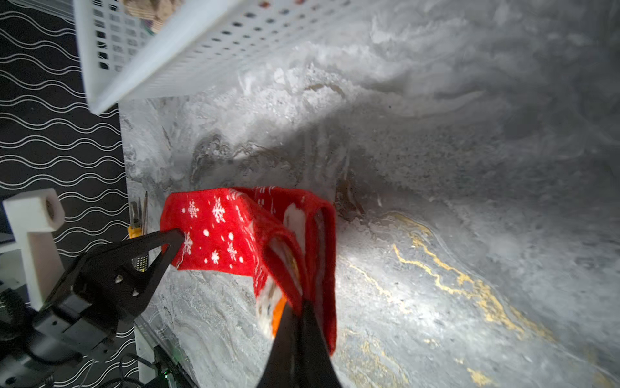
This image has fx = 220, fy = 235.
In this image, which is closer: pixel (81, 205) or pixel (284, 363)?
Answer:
Pixel (284, 363)
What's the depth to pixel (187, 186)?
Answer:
Approx. 324 mm
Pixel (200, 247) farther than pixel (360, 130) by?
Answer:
Approx. 95 mm
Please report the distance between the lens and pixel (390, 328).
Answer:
Approx. 151 mm
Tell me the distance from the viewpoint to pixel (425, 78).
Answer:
Approx. 126 mm
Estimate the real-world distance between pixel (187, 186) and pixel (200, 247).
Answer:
Approx. 115 mm
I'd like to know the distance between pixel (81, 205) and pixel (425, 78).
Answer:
Approx. 765 mm
